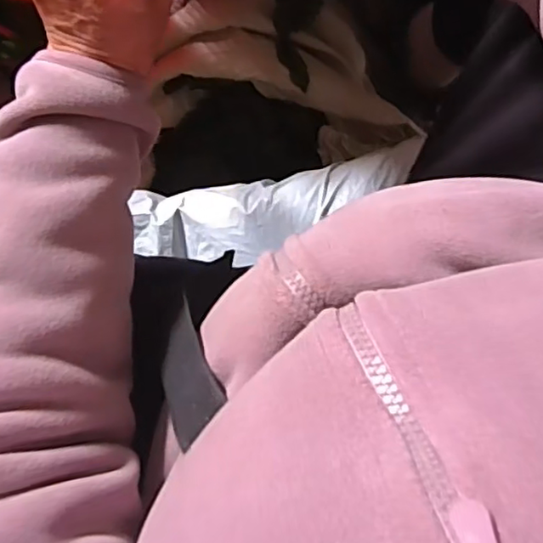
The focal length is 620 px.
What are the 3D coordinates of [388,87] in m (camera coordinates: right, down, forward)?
(0.140, -0.223, 0.715)

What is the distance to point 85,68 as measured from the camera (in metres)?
0.297

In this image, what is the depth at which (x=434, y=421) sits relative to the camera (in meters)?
0.182

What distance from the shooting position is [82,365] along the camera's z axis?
0.972ft

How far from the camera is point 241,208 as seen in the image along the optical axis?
48.3 centimetres

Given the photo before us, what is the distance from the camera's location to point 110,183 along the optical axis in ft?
1.014

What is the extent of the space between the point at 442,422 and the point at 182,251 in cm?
35.3

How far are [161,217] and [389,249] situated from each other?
27.3 centimetres

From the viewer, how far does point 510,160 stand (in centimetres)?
37.4

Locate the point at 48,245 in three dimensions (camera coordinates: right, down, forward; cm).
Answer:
(-10.4, -1.5, 29.0)

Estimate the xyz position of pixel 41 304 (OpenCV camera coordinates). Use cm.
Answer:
(-10.4, 1.2, 28.7)

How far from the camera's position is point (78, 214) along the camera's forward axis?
297mm

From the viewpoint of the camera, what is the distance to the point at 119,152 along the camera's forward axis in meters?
0.314

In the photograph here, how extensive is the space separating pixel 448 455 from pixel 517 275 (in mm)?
79

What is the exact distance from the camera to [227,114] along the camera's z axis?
57.5 centimetres
